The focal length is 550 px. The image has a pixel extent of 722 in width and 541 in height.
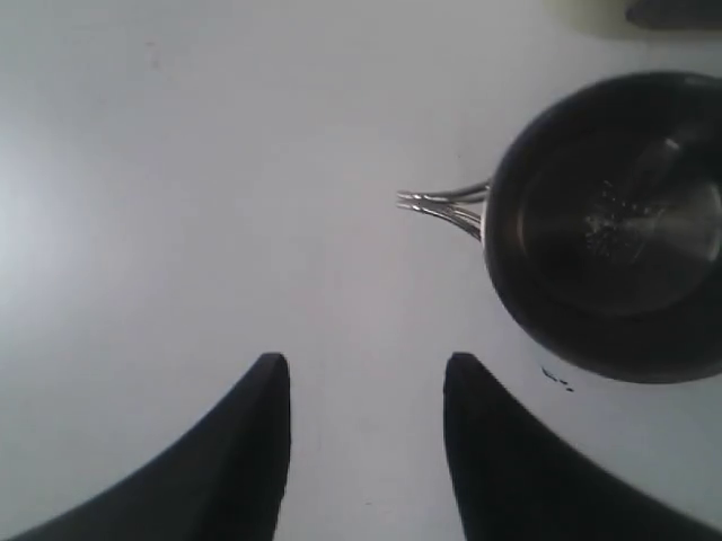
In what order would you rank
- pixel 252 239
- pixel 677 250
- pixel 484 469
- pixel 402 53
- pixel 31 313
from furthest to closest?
pixel 31 313
pixel 252 239
pixel 402 53
pixel 677 250
pixel 484 469

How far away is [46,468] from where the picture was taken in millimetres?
323

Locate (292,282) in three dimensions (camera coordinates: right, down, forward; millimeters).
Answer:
(-33, 18, 276)

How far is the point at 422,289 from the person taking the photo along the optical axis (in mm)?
254

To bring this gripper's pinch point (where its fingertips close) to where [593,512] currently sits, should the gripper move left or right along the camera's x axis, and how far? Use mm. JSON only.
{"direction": "right", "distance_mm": 25}

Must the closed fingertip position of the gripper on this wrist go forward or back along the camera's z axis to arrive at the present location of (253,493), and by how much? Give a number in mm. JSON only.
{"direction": "back", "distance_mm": 33}

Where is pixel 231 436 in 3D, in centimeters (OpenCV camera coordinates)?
(-1.9, 2.8, 8.3)

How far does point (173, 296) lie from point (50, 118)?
139 millimetres

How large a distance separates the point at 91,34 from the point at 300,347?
22.2 cm

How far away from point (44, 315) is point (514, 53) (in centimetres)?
29.4

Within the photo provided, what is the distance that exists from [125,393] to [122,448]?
29mm

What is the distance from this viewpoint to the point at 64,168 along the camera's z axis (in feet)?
1.08

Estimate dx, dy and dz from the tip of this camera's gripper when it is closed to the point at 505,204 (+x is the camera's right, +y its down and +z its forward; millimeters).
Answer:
(61, -49, 117)

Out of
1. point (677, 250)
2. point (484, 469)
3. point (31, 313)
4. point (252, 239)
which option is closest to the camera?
point (484, 469)

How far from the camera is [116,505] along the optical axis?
0.215 ft

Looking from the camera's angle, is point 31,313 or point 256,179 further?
point 31,313

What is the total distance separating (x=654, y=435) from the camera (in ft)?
0.72

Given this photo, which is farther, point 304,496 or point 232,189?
point 232,189

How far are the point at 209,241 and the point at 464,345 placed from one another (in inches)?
5.60

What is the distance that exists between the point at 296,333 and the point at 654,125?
17.9cm

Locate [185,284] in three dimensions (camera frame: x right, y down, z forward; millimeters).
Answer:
(-93, 21, 297)

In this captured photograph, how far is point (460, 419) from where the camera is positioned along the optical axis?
101mm

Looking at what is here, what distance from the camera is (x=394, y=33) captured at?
0.27 m

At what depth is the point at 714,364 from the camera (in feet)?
0.49

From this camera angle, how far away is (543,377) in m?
0.23

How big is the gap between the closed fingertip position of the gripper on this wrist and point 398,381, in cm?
14.0

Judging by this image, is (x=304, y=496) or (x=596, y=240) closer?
(x=596, y=240)
